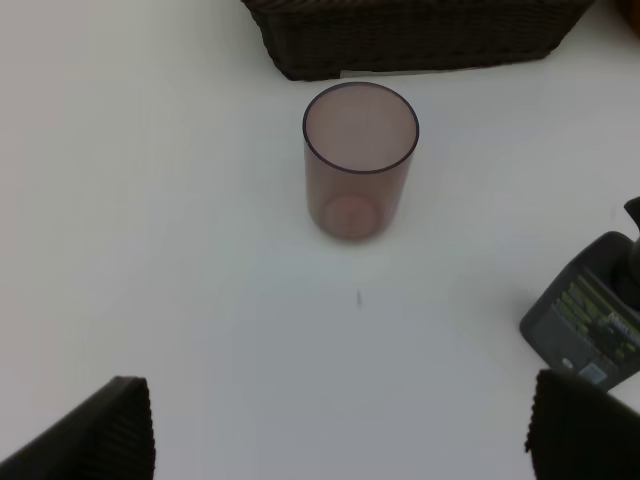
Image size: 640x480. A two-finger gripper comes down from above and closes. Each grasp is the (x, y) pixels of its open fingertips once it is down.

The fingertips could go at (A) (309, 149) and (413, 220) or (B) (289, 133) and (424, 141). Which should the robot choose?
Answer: B

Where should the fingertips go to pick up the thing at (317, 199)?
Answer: [[286, 145], [428, 163]]

